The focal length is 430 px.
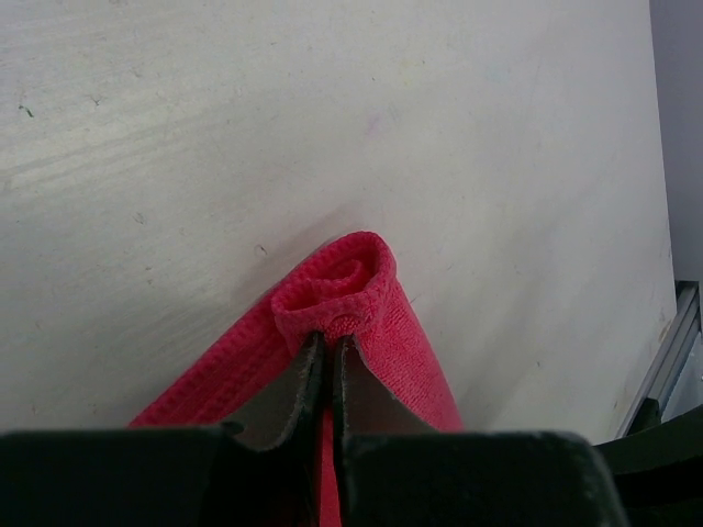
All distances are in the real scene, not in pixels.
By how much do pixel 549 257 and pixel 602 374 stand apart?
5.99 inches

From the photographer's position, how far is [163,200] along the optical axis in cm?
13.1

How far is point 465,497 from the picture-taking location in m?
0.031

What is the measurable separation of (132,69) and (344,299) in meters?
0.093

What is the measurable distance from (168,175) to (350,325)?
74 mm

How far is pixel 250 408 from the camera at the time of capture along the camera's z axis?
8.3 centimetres

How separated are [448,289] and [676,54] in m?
0.409

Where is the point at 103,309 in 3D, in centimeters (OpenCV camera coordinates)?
(-7.3, 1.2, 12.2)

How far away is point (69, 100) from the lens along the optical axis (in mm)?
114

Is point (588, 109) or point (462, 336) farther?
point (588, 109)

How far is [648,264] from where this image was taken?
1.431 ft

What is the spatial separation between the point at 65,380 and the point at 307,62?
13.3cm

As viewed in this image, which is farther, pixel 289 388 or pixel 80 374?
pixel 80 374

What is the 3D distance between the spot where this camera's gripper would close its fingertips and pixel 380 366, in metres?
0.020

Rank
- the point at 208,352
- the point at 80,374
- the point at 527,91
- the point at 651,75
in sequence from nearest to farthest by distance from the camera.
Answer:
the point at 80,374 → the point at 208,352 → the point at 527,91 → the point at 651,75

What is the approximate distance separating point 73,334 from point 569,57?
335 mm

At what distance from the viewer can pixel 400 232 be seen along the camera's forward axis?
7.83 inches

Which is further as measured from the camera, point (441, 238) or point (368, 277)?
point (441, 238)

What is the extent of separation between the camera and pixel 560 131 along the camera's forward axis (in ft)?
0.971

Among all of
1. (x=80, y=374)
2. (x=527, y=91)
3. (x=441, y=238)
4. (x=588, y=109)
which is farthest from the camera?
(x=588, y=109)

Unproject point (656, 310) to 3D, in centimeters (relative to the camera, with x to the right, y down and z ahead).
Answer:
(32.6, 4.7, 46.4)

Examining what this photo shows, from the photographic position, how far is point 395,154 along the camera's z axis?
7.64 inches

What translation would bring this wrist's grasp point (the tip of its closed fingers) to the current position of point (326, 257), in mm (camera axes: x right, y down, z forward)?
(-4, -28, 14)

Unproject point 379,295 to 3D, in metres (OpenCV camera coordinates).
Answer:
(0.007, 0.010, 0.146)

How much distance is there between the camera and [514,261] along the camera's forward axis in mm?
265

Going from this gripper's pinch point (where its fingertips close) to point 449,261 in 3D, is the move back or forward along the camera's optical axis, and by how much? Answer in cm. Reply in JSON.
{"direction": "forward", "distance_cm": 7.6}

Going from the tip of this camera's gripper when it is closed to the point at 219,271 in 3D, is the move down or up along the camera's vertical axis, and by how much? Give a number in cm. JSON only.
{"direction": "up", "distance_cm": 2.3}
